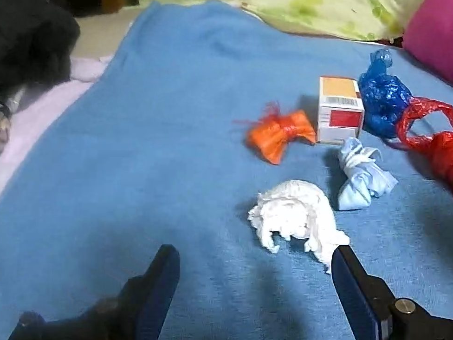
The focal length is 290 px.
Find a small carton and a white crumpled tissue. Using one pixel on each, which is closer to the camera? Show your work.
Small carton: at (340, 109), depth ≈ 27.5 cm
White crumpled tissue: at (294, 220), depth ≈ 19.2 cm
Depths: 19.2 < 27.5
Answer: white crumpled tissue
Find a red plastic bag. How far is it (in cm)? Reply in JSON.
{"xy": [452, 155], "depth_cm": 22.4}
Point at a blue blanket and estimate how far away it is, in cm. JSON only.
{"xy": [171, 118], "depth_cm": 33.8}
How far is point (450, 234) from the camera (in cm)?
21.0
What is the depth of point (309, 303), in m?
0.175
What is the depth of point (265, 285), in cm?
18.5
